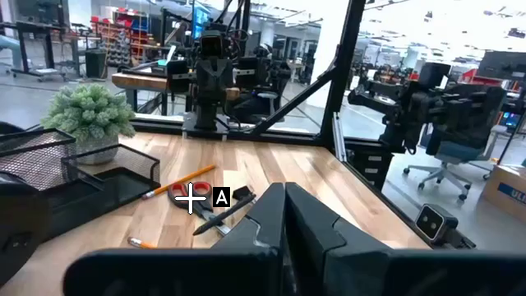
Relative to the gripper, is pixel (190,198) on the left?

Yes.

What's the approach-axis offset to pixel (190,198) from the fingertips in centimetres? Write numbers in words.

Twenty-nine centimetres.

